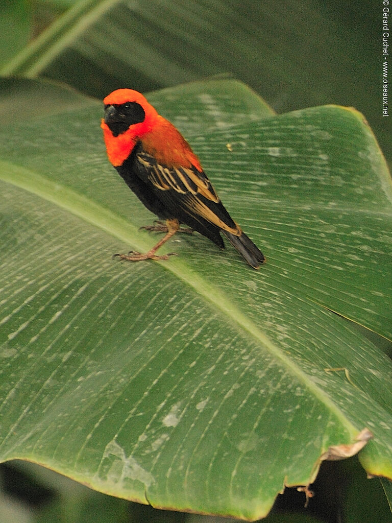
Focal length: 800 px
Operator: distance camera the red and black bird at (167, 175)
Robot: 38.9 cm.
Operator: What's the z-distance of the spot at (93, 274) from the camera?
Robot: 37.9 cm.
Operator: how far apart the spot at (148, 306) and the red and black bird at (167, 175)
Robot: 6.8 cm.
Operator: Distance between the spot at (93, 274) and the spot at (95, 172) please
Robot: 8.4 cm.
